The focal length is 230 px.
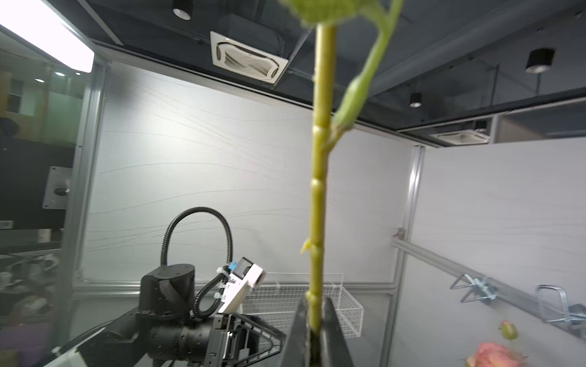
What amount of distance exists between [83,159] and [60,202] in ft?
0.359

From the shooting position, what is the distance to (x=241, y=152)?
0.771 m

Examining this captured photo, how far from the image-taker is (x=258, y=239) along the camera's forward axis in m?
0.798

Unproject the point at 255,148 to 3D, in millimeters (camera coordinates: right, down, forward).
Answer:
(-122, -112, 788)

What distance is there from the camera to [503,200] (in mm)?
623

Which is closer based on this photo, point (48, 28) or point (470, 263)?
point (48, 28)

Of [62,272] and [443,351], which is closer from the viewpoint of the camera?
[62,272]

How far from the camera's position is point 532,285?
20.62 inches

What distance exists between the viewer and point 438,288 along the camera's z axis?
2.543 feet

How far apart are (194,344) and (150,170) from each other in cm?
49.6

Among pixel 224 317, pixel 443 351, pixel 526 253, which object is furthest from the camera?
pixel 443 351

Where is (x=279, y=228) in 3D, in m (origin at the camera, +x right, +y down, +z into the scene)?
(-0.045, 0.151, 0.821)

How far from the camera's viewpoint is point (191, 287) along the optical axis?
15.02 inches

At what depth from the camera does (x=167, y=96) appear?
0.693 meters

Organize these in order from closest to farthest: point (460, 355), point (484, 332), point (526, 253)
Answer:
point (526, 253)
point (484, 332)
point (460, 355)

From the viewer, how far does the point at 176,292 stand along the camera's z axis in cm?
35.8

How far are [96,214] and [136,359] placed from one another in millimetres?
446

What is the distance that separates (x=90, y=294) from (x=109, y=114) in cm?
44.5

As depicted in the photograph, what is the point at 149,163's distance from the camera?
68.4 cm

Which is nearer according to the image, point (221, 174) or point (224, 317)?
point (224, 317)

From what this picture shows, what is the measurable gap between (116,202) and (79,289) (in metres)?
0.221

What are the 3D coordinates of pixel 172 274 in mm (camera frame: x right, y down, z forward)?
(-187, 133, 369)

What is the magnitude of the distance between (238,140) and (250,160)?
7.3 cm
